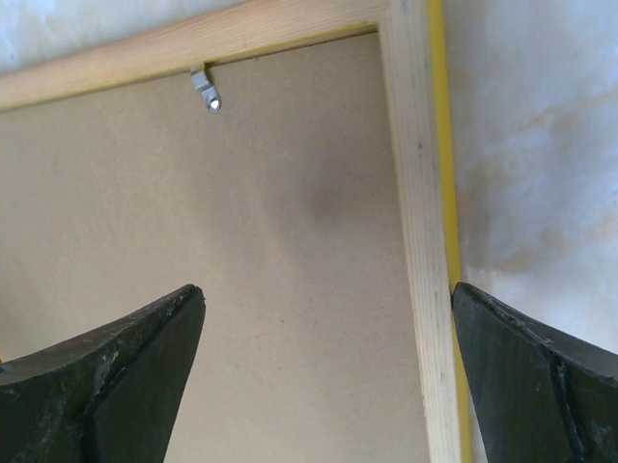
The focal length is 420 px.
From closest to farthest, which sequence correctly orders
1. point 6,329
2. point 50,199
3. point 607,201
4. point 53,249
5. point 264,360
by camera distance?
point 607,201, point 264,360, point 50,199, point 53,249, point 6,329

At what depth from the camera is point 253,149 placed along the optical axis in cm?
17.8

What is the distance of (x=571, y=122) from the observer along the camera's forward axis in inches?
4.81

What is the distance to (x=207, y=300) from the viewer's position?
0.747ft

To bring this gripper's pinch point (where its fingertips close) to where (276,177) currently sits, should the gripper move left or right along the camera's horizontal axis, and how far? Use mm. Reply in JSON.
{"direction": "left", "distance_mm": 20}

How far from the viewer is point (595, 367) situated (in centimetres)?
7.4

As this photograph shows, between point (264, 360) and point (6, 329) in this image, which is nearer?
point (264, 360)

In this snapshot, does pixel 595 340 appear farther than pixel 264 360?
No

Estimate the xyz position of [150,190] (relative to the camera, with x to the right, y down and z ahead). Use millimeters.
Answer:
(-80, -21, 217)

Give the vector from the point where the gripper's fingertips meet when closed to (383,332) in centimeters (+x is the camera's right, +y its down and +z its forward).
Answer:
(2.6, 2.2, 3.1)

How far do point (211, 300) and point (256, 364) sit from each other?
0.042 meters

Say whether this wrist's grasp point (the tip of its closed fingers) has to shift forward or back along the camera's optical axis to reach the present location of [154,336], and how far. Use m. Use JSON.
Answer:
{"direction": "back", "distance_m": 0.037}

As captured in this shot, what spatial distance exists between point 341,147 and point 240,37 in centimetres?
5.5

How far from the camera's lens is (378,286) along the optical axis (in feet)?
0.568

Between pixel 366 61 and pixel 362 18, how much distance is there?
0.014m

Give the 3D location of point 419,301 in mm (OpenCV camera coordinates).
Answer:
(43, 27, 158)

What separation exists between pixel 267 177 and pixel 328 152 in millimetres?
32

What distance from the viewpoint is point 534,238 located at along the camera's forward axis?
141mm

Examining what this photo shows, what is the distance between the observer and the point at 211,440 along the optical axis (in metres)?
0.282

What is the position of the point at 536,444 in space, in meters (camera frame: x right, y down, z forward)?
(0.048, 0.045, 0.085)

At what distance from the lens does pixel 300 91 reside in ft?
0.517

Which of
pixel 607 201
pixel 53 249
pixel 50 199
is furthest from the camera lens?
pixel 53 249

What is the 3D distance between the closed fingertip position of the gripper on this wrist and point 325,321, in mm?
49

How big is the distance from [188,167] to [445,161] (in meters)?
0.119

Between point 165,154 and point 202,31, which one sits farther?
point 165,154

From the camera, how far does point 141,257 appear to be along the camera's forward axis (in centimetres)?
24.1
